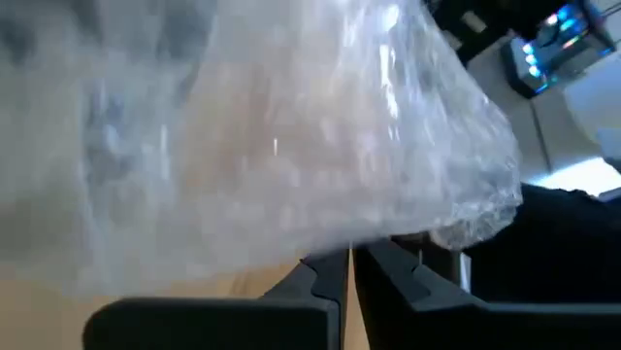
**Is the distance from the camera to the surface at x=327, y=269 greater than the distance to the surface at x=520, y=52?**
no

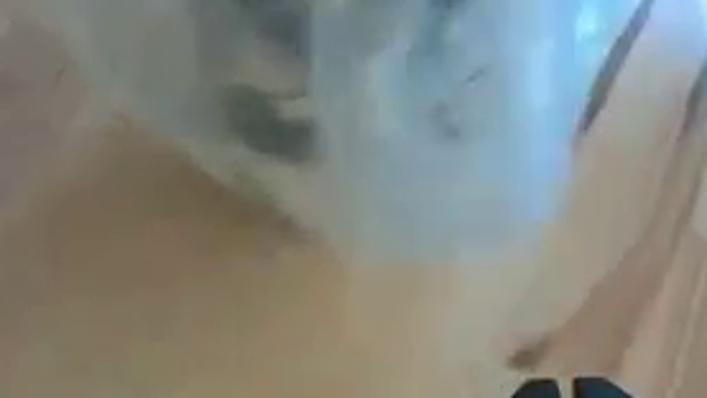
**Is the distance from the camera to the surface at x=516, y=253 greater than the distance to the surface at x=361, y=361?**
yes

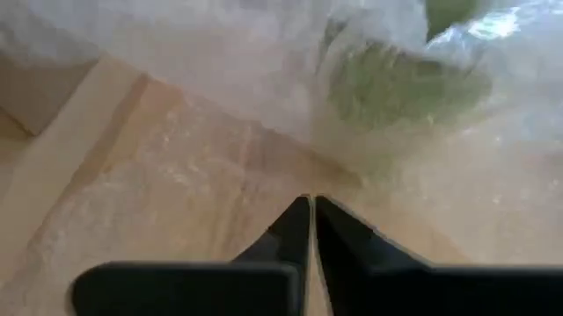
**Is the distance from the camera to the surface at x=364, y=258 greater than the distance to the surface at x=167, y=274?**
yes

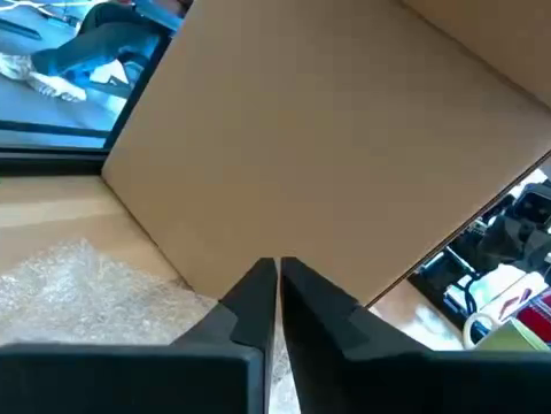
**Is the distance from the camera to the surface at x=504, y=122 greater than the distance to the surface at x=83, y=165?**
no

